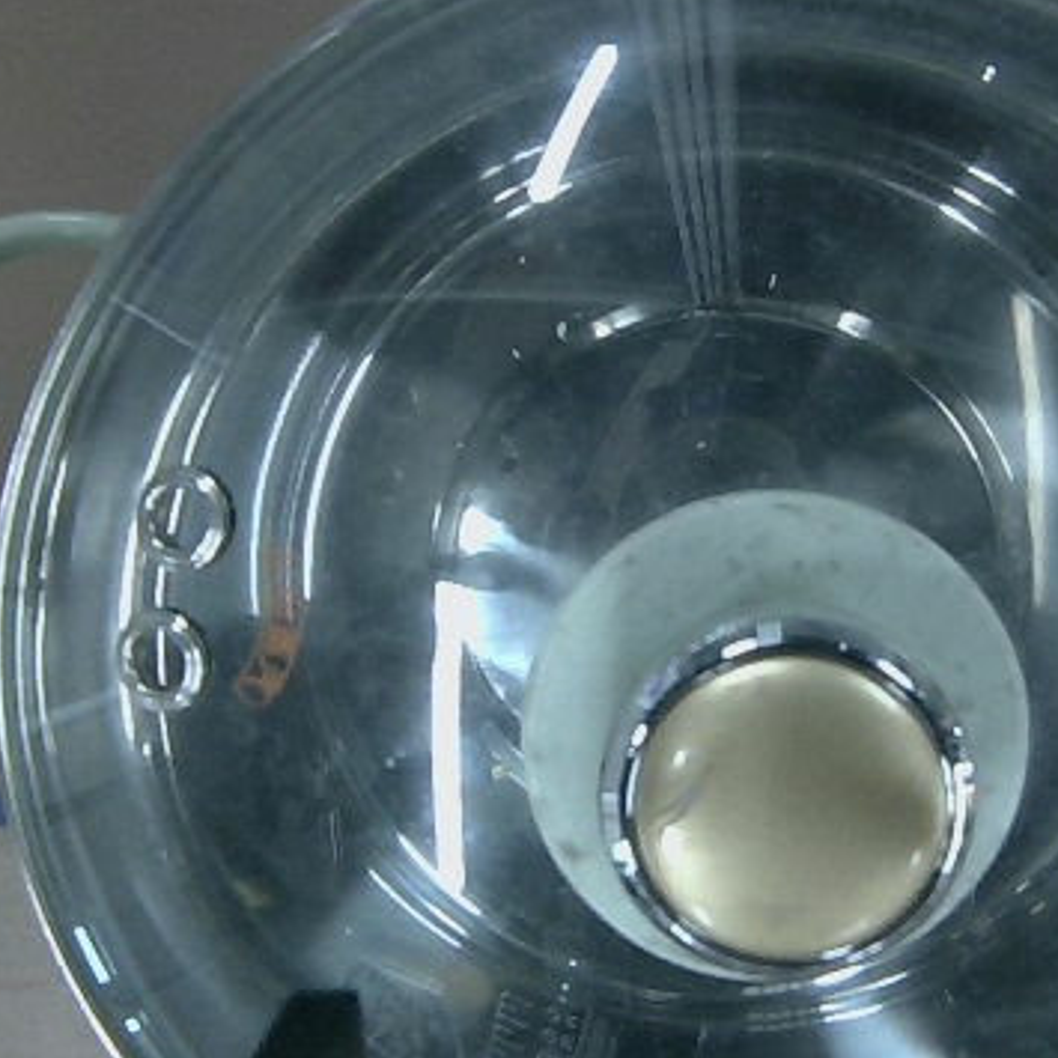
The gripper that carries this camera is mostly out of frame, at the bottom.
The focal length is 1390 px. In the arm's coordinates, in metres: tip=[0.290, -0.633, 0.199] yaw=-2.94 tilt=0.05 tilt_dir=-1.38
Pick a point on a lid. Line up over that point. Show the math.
Lid: at (749, 534)
Going straight down, the gripper lands at: (772, 991)
Gap right in the image ≈ 0.000 m
Gap up in the image ≈ 0.053 m
Image right, in the arm's axes = (cos(yaw), sin(yaw)) = (cos(-2.94), sin(-2.94)) = (-0.980, -0.200)
Image up, in the arm's axes = (-sin(yaw), cos(yaw)) = (0.200, -0.980)
Move = gap right · image right + gap up · image up = 0.000 · (-0.980, -0.200) + 0.053 · (0.200, -0.980) = (0.011, -0.052) m
Target = tip + move = (0.290, -0.633) + (0.011, -0.052) = (0.301, -0.685) m
Length of the move = √(0.011² + (-0.052)²) = 0.053 m
Lined up already (within 0.02 m)? 0.053 ≥ 0.02, so no
